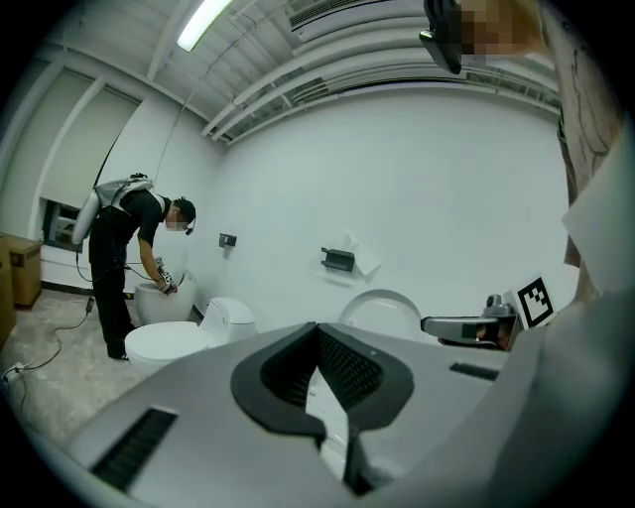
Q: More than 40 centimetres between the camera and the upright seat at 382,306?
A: Yes
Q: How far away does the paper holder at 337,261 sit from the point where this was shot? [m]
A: ~0.845 metres
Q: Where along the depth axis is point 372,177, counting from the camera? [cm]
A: ~86.6 centimetres
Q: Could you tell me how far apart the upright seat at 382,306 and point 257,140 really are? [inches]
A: ~94.3 inches
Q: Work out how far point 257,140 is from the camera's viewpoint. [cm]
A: ~174.8 centimetres
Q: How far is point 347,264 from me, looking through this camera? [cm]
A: ~80.8 centimetres
